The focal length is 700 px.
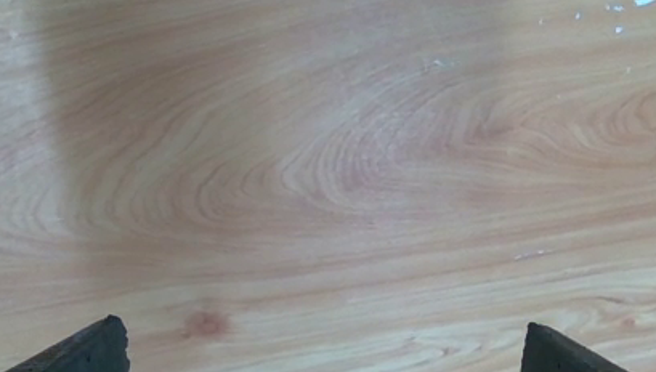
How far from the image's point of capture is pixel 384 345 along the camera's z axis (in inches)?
10.85

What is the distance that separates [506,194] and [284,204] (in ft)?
0.28

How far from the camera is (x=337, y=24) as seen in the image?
0.23 m

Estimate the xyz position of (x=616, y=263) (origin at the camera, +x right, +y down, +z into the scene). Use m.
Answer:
(0.122, 0.033, 0.291)

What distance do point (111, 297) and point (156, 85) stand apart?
0.08 meters

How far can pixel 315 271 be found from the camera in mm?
258

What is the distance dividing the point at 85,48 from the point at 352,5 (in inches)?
3.33

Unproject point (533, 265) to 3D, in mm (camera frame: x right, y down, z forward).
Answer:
(84, 33, 281)

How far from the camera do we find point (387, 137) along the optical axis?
24.8cm

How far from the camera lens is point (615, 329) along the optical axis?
11.93 inches

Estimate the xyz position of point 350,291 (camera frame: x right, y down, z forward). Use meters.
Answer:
(0.009, 0.041, 0.264)

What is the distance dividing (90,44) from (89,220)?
0.188 feet

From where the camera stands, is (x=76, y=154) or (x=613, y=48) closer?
(x=76, y=154)

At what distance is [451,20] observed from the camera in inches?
9.48

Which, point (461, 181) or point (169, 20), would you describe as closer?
point (169, 20)

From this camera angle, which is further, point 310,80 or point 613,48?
point 613,48

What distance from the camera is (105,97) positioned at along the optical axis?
221 mm

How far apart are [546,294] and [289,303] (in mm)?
109

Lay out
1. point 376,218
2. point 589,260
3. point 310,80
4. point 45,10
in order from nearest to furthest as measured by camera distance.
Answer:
1. point 45,10
2. point 310,80
3. point 376,218
4. point 589,260

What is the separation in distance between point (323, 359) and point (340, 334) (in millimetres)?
13

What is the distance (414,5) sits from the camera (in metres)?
0.24

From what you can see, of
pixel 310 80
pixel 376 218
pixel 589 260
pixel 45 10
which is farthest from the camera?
pixel 589 260

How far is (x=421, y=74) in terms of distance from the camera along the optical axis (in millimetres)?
244
